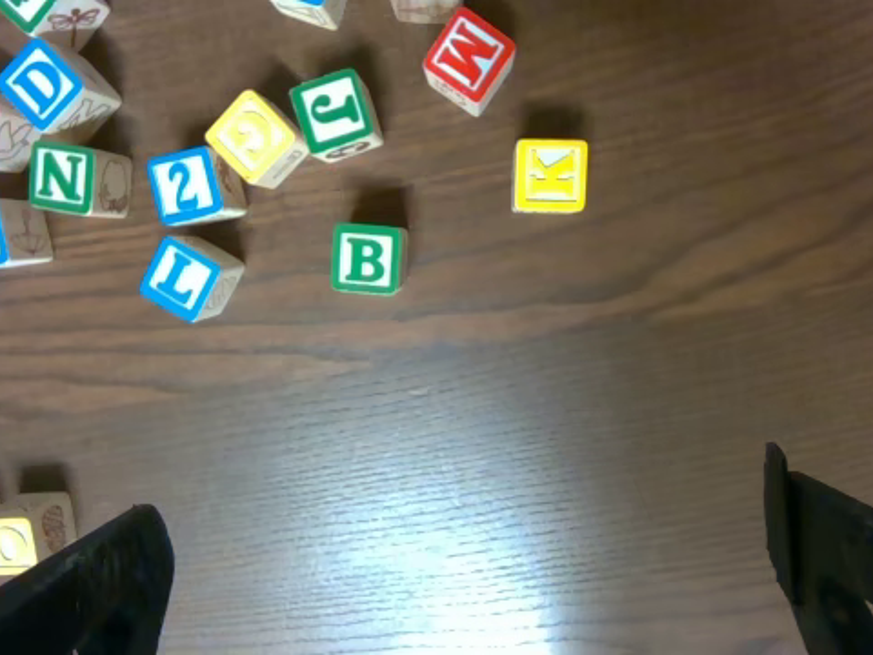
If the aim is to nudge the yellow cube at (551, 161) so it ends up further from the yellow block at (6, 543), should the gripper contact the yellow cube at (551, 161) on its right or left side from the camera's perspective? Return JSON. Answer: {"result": "left"}
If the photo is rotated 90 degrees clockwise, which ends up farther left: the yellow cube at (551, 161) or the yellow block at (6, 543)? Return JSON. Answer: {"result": "the yellow block"}
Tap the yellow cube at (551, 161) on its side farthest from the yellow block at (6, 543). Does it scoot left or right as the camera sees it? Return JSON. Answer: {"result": "left"}
